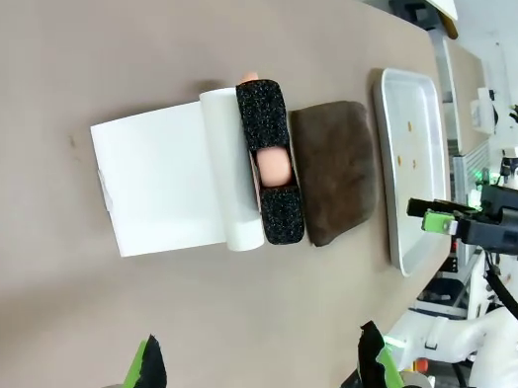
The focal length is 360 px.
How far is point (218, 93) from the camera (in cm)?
21.4
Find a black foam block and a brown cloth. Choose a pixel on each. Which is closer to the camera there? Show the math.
Black foam block: pixel (260, 97), depth ≈ 15.8 cm
Brown cloth: pixel (332, 142), depth ≈ 42.3 cm
Comparison: 15.8 < 42.3
Answer: black foam block
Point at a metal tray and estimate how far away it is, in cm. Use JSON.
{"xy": [404, 95], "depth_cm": 59.6}
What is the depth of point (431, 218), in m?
0.367
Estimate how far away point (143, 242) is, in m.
0.263
